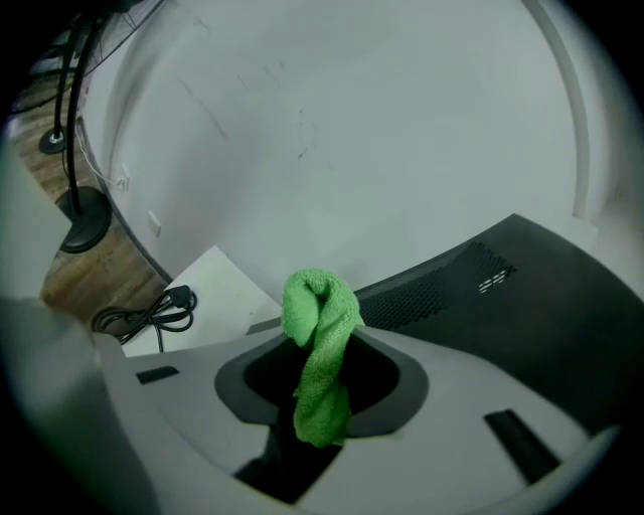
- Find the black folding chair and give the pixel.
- I can't spot any black folding chair.
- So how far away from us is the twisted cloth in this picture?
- approx. 8.6 cm
